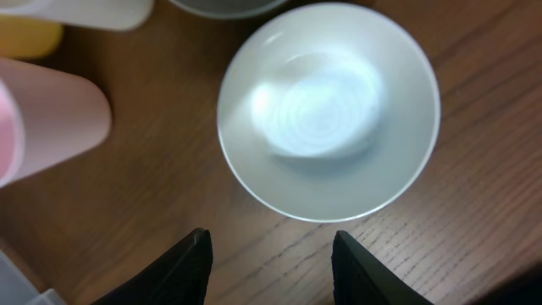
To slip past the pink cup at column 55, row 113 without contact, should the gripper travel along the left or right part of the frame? right
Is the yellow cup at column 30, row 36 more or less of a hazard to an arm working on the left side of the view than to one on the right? more
